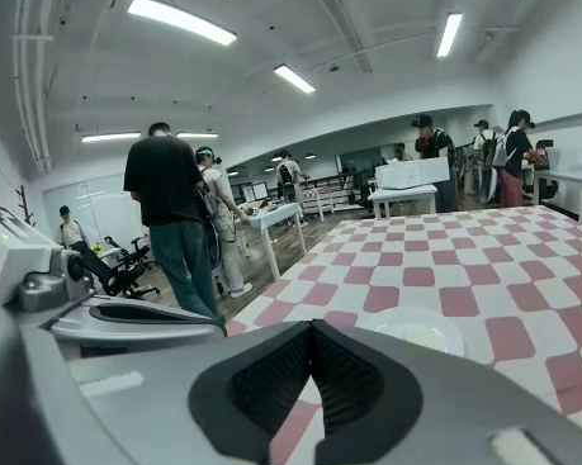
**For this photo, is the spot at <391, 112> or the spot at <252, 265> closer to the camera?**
the spot at <252, 265>

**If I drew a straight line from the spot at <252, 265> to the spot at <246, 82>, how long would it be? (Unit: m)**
4.07 m

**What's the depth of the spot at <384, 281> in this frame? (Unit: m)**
0.39 m

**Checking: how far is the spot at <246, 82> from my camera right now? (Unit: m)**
3.77 m

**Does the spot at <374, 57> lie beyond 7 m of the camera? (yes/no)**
no

